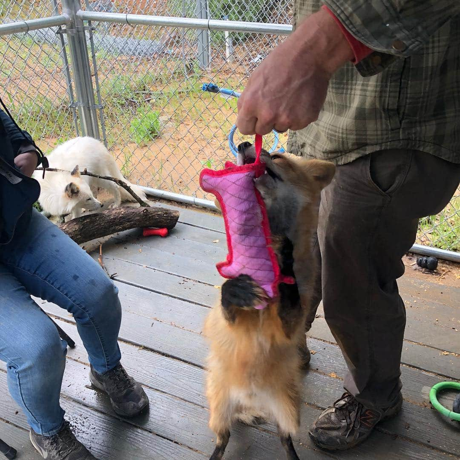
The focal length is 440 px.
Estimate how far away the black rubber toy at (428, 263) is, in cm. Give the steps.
Edges: (416, 263), (438, 263)
True span ~ 16.0 cm
Apparent span = 438 - 416 = 22 px
Depth = focal length * true span / apparent span = 440 * 16.0 / 22 = 320.0 cm
